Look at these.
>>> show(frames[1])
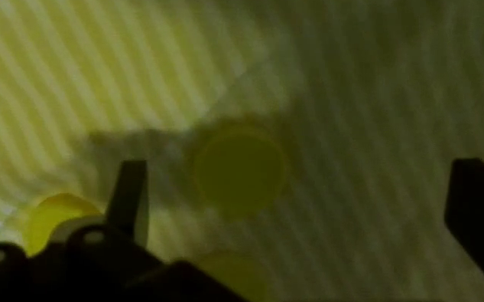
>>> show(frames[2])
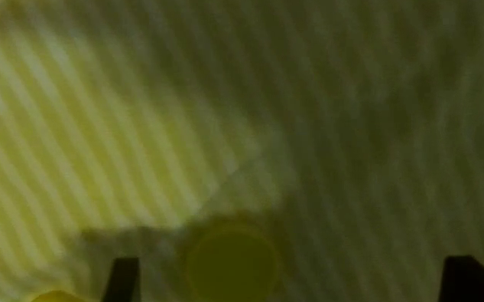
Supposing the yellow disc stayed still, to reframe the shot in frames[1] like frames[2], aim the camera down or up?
up
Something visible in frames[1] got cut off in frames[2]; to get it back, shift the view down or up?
down
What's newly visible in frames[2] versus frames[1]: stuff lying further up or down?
up
